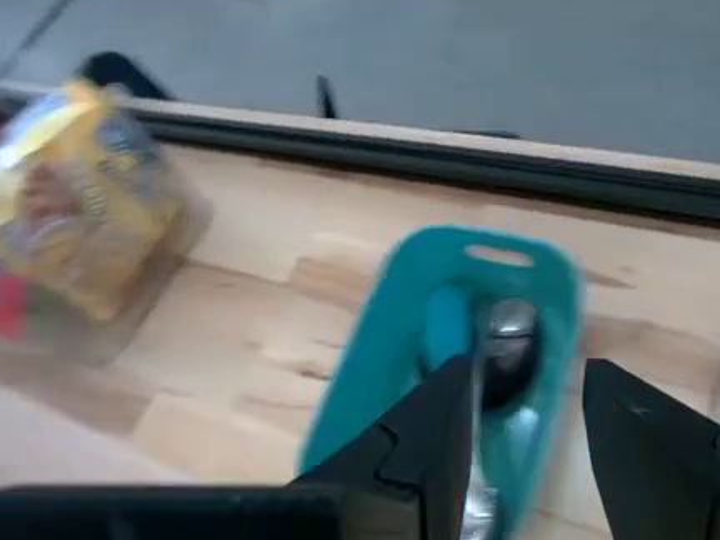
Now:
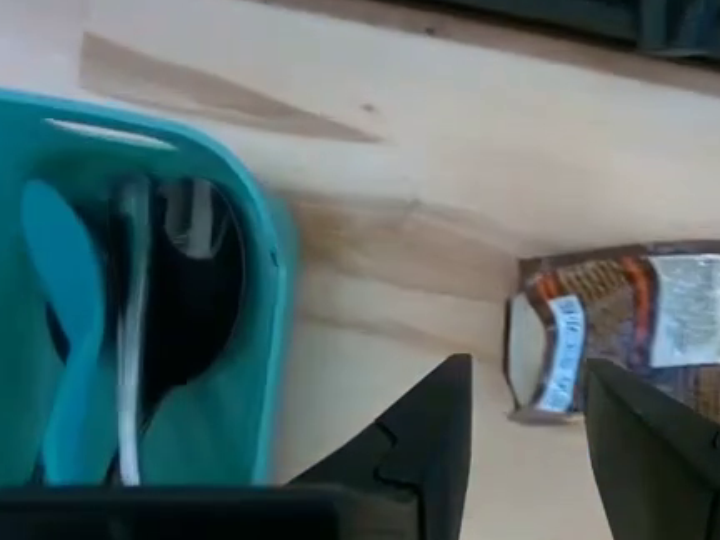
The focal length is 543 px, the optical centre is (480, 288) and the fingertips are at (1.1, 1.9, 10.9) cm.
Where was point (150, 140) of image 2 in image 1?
[521, 259]
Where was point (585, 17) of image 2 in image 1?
out of view
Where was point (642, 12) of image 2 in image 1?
out of view
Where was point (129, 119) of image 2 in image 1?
[517, 238]
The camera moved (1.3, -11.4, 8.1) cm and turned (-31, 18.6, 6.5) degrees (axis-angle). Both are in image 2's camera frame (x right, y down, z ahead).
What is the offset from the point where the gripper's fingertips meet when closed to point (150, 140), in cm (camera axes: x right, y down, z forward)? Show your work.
Match in image 1: (521, 259)
Lens distortion: small
With the camera's turn undone = (521, 259) rotated by (31, -18.6, -6.5) degrees = (302, -83)
Disparity in y = -83 - 140 = -223 px
Pixels from centre = -83 - 288 = -371 px
Depth = (focal length * move down - pixels from centre * move ahead) / disparity = (543 * (-11.4) - (-371) * 8.1) / (-223) = (-6190.2 - (-3005.1)) / (-223) = -3185.1 / (-223) = 14.3 cm
Right of the camera = (x - centre x) * depth / focal length = (150 - 480) * 14.3 / 543 = -8.7 cm
Down from the camera = (y - centre y) * depth / focal length = (140 - 288) * 14.3 / 543 = -3.9 cm
Offset = (right, down, depth) - fingertips = (-8.7, -3.9, 14.3) - (1.1, 1.9, 10.9) = (-9.8, -5.8, 3.4) cm
If I closed now, would that point be between the fingertips? no
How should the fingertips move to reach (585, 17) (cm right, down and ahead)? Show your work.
Match in image 1: out of view, so can't triangulate
Depth ≈ 17.9 cm
Right of the camera = (x - centre x) * depth / focal length = (585 - 480) * 17.9 / 543 = 3.5 cm
Down from the camera = (y - centre y) * depth / focal length = (17 - 288) * 17.9 / 543 = -8.9 cm
Offset = (right, down, depth) - fingertips = (3.5, -8.9, 17.9) - (1.1, 1.9, 10.9) = (2.4, -10.8, 7.0) cm
If I closed now, would that point be between the fingertips? no
